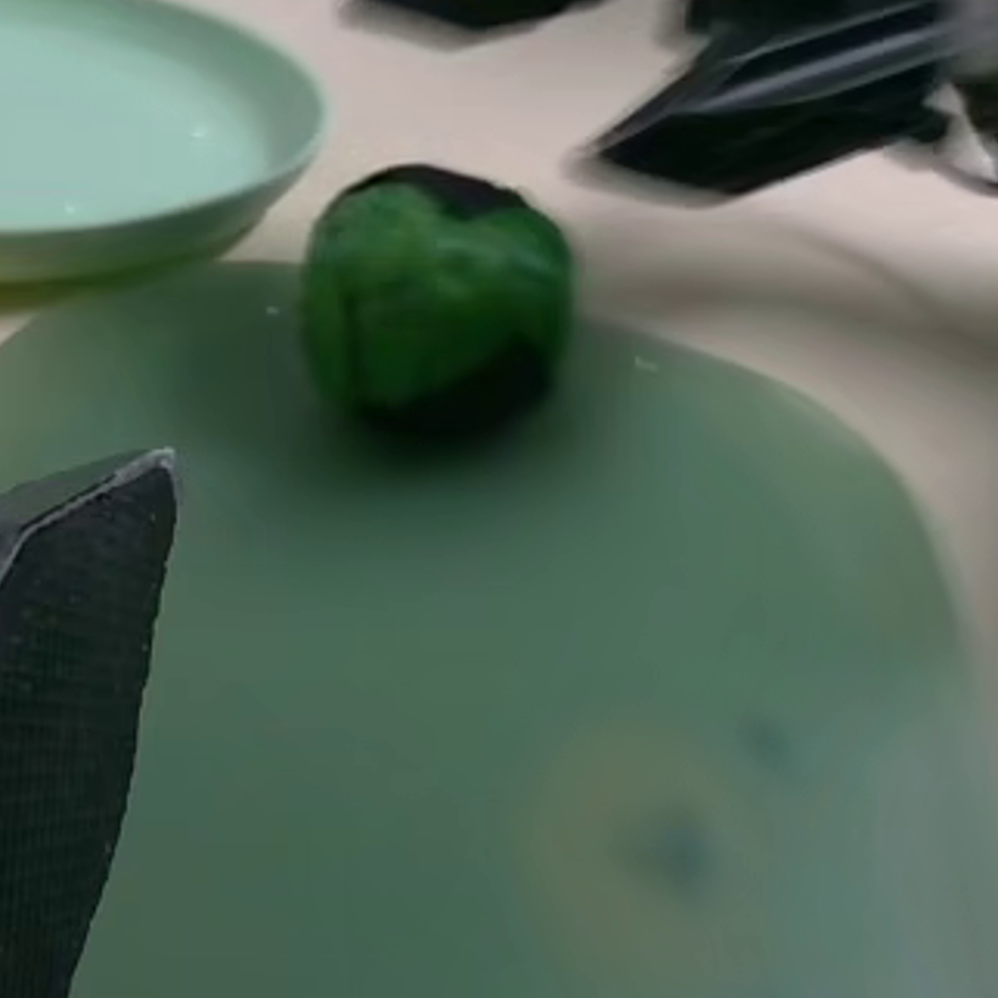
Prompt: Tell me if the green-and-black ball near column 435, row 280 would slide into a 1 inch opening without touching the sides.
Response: No

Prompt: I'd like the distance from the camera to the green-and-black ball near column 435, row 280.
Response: It's 0.233 metres away.

